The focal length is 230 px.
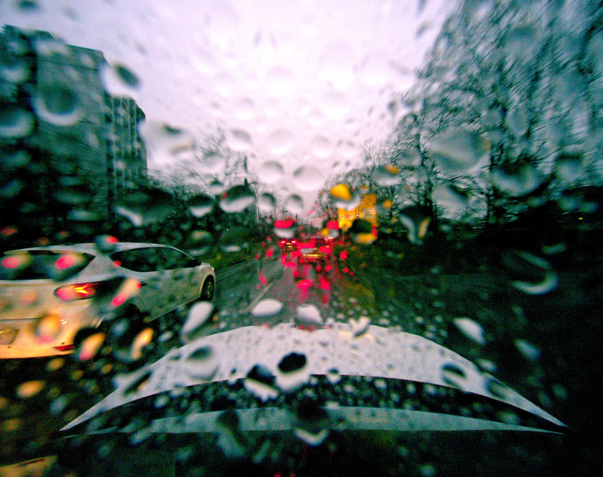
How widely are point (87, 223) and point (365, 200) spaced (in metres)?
35.9

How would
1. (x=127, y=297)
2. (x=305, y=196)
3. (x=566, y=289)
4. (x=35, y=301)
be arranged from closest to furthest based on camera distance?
1. (x=35, y=301)
2. (x=127, y=297)
3. (x=566, y=289)
4. (x=305, y=196)

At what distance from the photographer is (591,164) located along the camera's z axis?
3.65m

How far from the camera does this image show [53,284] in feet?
7.56

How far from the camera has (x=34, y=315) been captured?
2.10 meters

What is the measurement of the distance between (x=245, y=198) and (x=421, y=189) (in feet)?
49.1

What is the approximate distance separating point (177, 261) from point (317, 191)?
687 inches

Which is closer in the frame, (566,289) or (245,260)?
(566,289)

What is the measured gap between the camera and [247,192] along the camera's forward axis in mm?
19615

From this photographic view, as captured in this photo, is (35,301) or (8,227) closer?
(35,301)

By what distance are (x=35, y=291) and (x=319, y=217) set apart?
19.4 meters

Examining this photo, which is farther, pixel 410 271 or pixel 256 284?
pixel 410 271

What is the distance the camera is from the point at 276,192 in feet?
81.5

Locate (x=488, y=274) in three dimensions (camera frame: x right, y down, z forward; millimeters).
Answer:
(6202, 1247, 7646)

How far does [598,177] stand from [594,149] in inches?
17.3

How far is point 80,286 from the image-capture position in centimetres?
250

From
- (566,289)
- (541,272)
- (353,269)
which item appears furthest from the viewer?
(353,269)

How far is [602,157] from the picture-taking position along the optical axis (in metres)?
3.59

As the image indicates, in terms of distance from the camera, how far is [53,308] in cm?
221

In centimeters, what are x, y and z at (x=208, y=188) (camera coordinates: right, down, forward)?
(-591, -289, 1364)

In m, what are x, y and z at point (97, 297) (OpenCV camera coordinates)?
(-2.49, 0.71, 2.69)

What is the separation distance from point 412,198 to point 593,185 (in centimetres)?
1642

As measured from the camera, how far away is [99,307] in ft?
8.83
